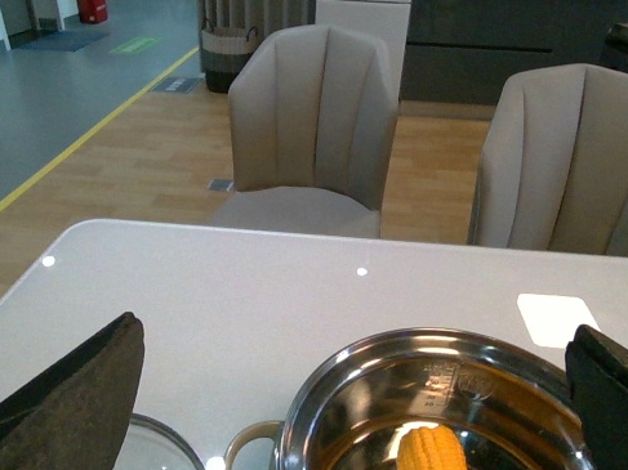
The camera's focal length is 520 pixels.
left or right of the gripper, the pot located at (x=397, y=381)?
Answer:
right
Up or down, going by the wrist camera, to point the end effector at the pot located at (x=397, y=381)?
Answer:
down
What's the remaining forward stroke to the pot located at (x=397, y=381) (centimetres)? Just the number.
Answer:
20.6
